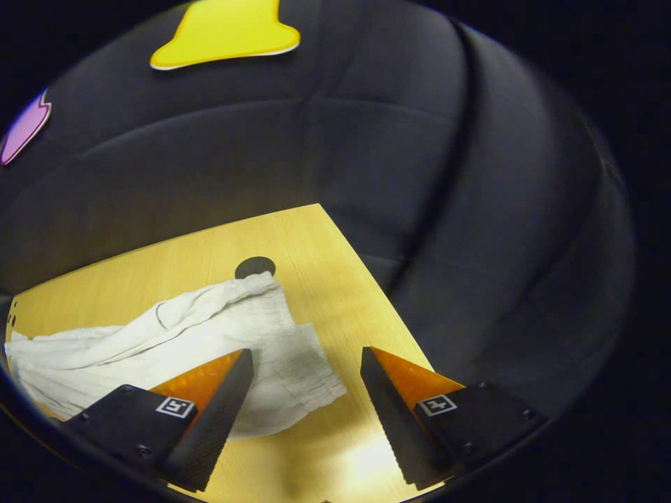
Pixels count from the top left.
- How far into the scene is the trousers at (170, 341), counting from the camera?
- I'd say 15.5 cm.
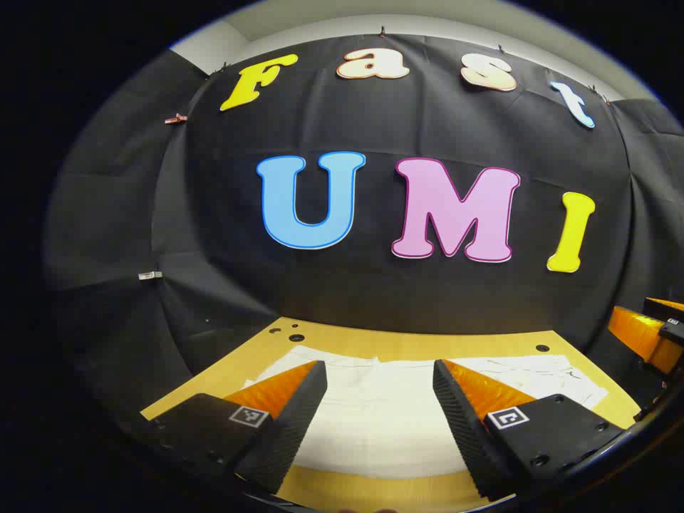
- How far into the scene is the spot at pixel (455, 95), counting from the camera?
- I'd say 43.7 cm.
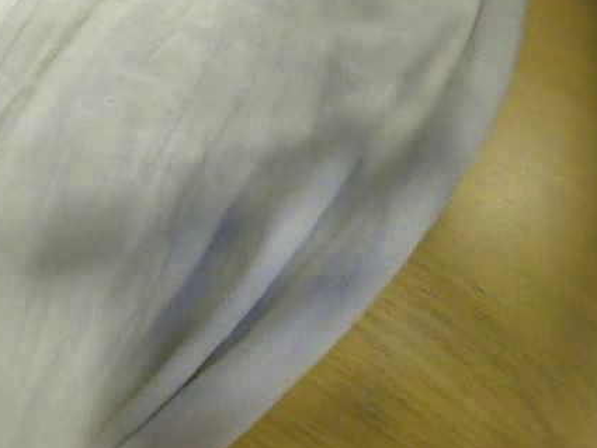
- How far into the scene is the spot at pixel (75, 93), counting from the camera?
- I'd say 16.2 cm.
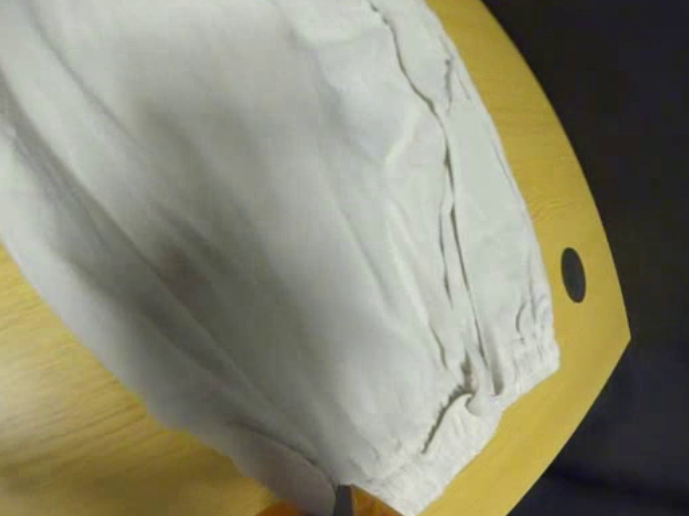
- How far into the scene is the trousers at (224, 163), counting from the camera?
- I'd say 16.9 cm.
